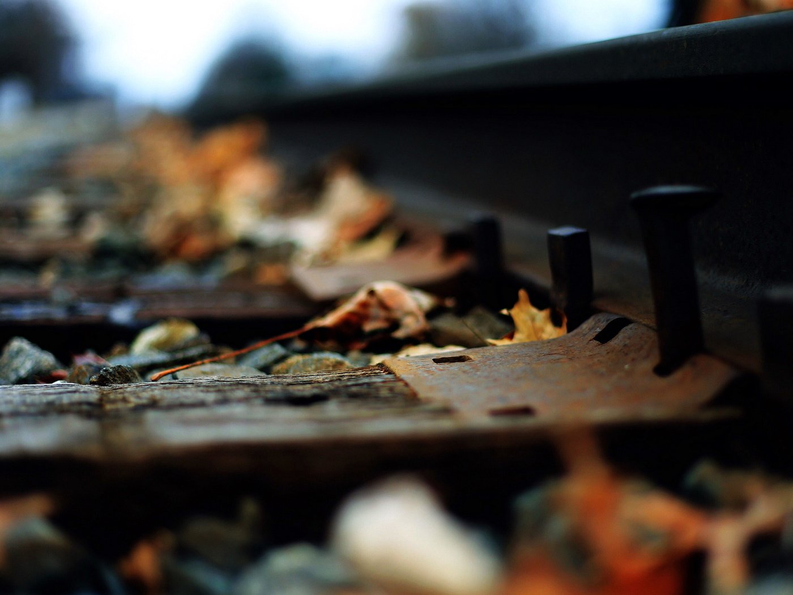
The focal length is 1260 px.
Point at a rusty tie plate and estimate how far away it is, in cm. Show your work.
Location: (567, 376)
Opposite edges: (386, 366), (736, 374)
Span in pixels = √((736 − 386)² + (374 − 366)²) = 350 px
Real span ≈ 13.3 cm
Distance = focal length × real span / span in pixels = 1260 × 13.3 / 350 = 47.9 cm
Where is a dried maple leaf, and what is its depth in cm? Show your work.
Location: (356, 319)
Opposite edges: (152, 378), (444, 302)
Span in pixels = √((444 − 152)² + (378 − 302)²) = 302 px
Real span ≈ 14.9 cm
Distance = focal length × real span / span in pixels = 1260 × 14.9 / 302 = 62.2 cm
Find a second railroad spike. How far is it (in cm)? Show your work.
Location: (673, 267)
Opposite edges: (668, 186), (676, 368)
Span in pixels = √((676 − 668)² + (368 − 186)²) = 182 px
Real span ≈ 6.7 cm
Distance = focal length × real span / span in pixels = 1260 × 6.7 / 182 = 46.4 cm
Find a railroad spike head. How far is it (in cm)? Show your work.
Location: (571, 273)
Opposite edges: (567, 225), (576, 327)
Span in pixels = √((576 − 567)² + (327 − 225)²) = 102 px
Real span ≈ 4.6 cm
Distance = focal length × real span / span in pixels = 1260 × 4.6 / 102 = 56.8 cm
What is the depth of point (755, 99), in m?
0.523
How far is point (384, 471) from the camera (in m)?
0.411
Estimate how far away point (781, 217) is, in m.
0.503
